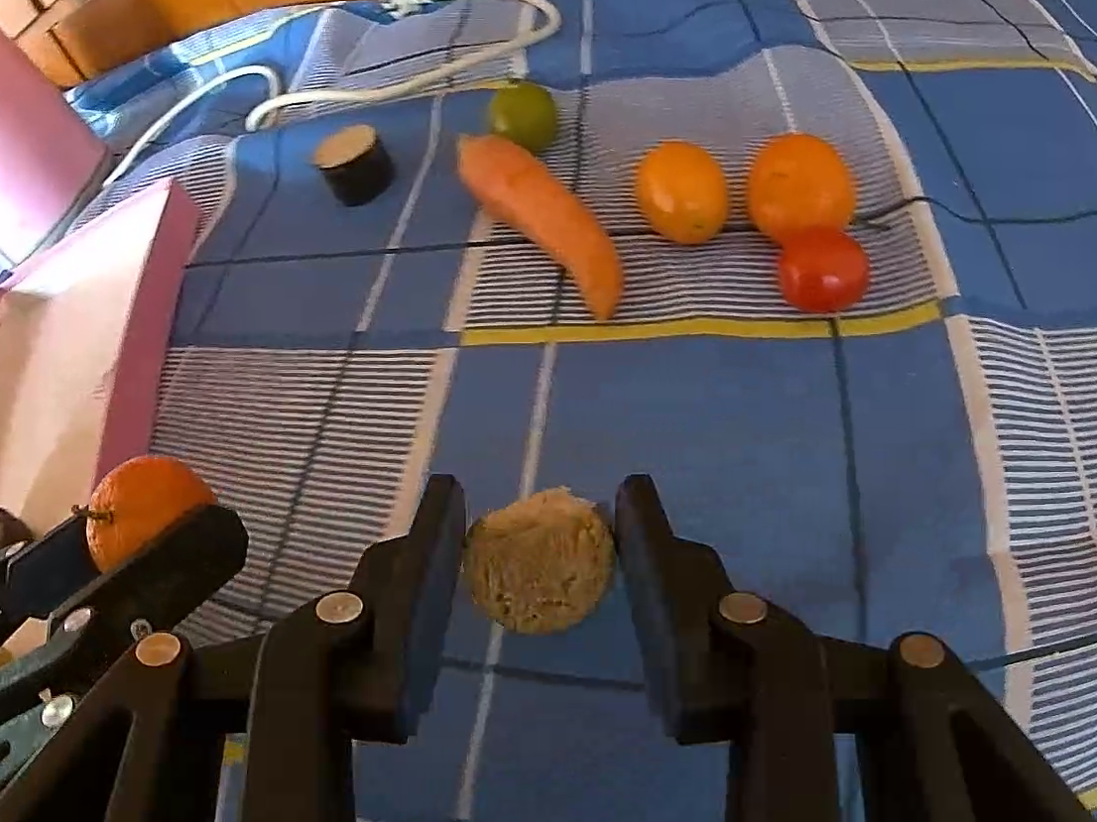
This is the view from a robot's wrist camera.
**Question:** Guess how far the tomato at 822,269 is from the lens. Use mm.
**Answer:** Around 172 mm.

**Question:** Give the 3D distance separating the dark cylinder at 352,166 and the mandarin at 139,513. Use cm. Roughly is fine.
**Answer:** Around 19 cm.

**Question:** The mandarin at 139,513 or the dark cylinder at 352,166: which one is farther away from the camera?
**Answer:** The dark cylinder.

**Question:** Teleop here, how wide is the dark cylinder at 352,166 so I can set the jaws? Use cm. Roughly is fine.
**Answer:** Around 3 cm.

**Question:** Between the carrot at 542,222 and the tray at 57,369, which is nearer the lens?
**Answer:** The carrot.

